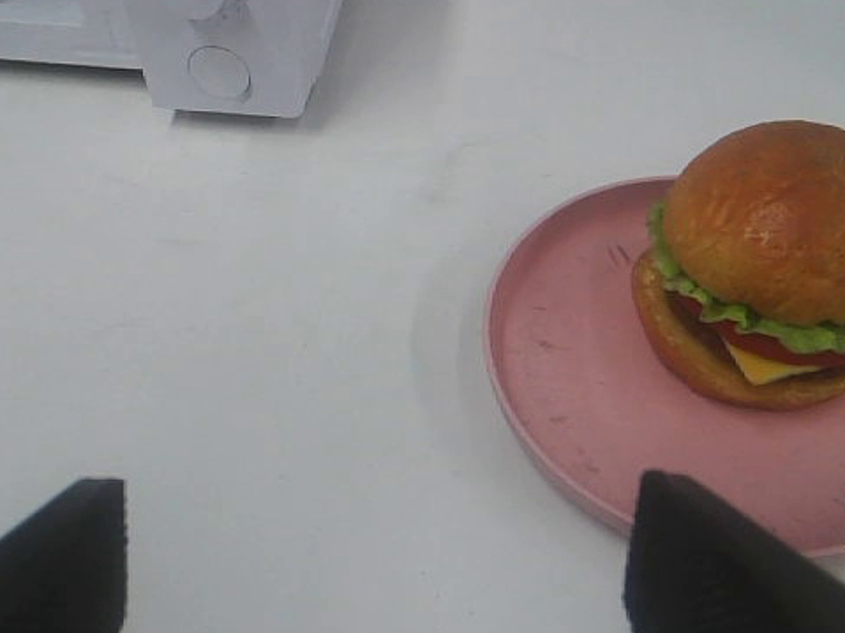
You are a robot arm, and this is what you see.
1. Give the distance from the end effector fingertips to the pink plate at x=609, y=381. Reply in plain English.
Around 316 millimeters to the pink plate at x=609, y=381.
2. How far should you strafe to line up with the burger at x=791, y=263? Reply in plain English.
Should be 163 millimeters to the right.
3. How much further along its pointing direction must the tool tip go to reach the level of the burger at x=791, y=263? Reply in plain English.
220 millimeters more.
